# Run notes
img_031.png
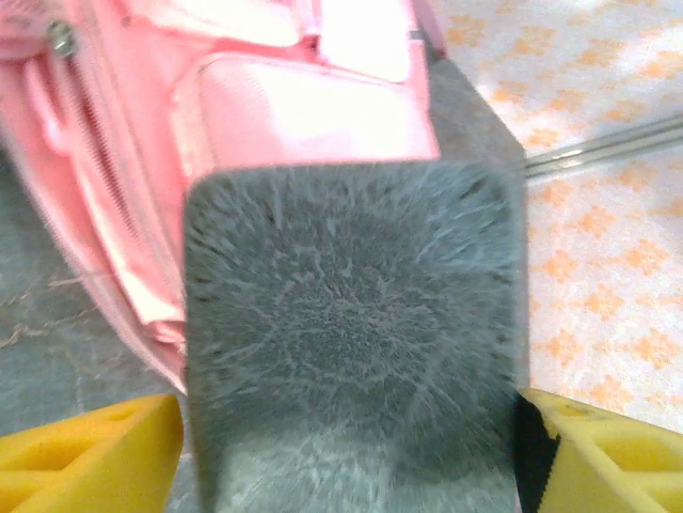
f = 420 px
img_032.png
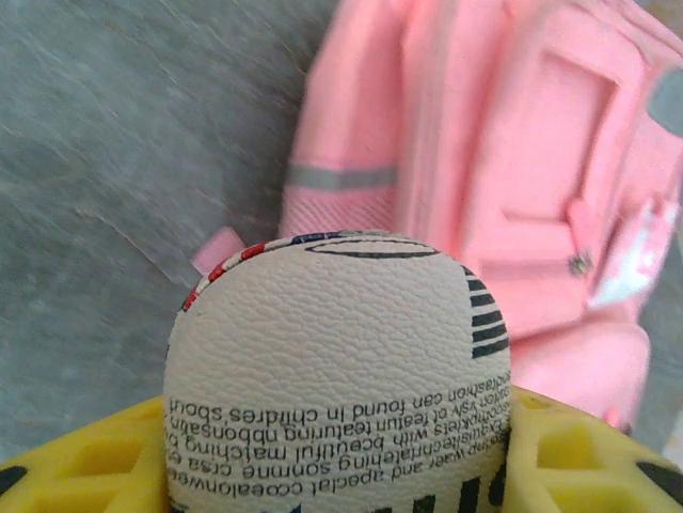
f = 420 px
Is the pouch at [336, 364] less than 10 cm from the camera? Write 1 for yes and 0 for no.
1
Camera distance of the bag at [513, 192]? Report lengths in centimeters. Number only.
19.6
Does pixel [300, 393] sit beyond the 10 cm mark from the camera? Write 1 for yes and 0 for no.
0
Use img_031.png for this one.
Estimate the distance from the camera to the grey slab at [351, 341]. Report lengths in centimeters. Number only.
8.2
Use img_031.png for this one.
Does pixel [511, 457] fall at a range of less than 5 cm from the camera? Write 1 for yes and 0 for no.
0
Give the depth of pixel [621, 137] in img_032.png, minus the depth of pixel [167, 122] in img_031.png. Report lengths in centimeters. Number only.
3.9
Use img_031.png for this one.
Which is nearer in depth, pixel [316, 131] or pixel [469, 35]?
pixel [316, 131]
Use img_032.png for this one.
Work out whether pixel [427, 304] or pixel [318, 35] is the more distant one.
pixel [318, 35]
